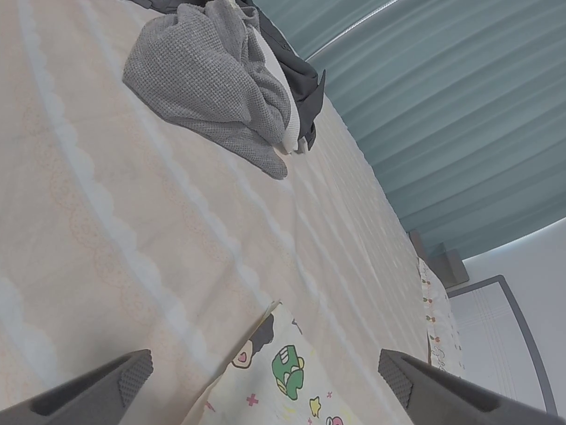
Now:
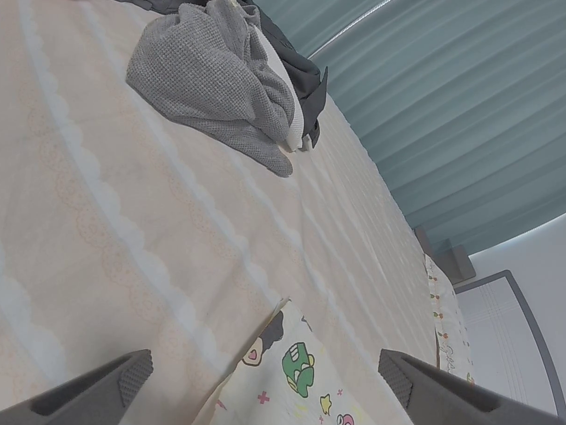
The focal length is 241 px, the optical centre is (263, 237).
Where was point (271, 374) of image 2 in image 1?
[260, 376]
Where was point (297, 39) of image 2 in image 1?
[296, 41]
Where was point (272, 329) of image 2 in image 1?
[262, 332]
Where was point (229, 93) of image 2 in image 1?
[225, 95]
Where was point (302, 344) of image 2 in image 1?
[292, 347]
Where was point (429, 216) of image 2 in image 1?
[423, 220]
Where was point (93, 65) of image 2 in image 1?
[90, 64]
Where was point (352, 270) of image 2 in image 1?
[344, 273]
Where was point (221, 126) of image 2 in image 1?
[217, 127]
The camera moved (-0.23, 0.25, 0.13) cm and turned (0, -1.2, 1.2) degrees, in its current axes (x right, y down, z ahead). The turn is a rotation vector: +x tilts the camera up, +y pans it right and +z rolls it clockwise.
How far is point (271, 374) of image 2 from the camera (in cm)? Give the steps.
Match in image 1: (260, 376)
Lens distortion: too large to triangulate
Estimated depth ~ 16.3 cm
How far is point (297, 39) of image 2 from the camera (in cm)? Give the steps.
Match in image 1: (296, 41)
Lens distortion: too large to triangulate
Estimated depth ~ 113.9 cm
